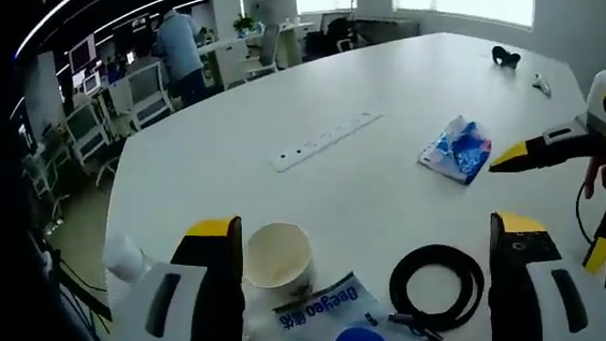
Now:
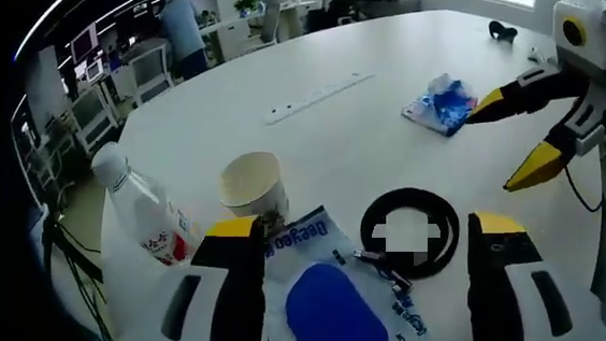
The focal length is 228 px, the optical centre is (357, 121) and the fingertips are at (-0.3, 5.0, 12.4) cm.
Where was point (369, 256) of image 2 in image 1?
[402, 318]
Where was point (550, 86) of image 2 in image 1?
[574, 145]
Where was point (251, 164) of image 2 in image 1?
[276, 239]
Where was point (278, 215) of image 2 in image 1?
[308, 286]
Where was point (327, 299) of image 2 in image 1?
out of view
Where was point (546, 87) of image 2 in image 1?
[570, 146]
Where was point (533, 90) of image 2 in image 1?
[557, 148]
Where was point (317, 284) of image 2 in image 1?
out of view
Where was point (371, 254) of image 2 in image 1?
[404, 316]
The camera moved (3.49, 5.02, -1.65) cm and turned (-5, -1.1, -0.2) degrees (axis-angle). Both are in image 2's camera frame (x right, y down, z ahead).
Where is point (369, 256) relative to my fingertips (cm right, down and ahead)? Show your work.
Same point in image 1: (402, 318)
Lens distortion: too large to triangulate
Estimated depth ≈ 18.8 cm
Right of the camera ≈ 1.1 cm
Down from the camera ≈ 12.6 cm
Offset = (right, down, depth) - fingertips = (1.1, 12.6, 18.8) - (-0.3, 5.0, 12.4) = (1.4, 7.6, 6.4) cm
If I closed now, would that point be between the fingertips? no
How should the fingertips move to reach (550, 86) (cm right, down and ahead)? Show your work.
Same point in image 1: (574, 145)
Lens distortion: too large to triangulate
Estimated depth ≈ 19.0 cm
Right of the camera ≈ 22.2 cm
Down from the camera ≈ -4.1 cm
Offset = (right, down, depth) - fingertips = (22.2, -4.1, 19.0) - (-0.3, 5.0, 12.4) = (22.5, -9.1, 6.6) cm
If I closed now, would that point be between the fingertips? no
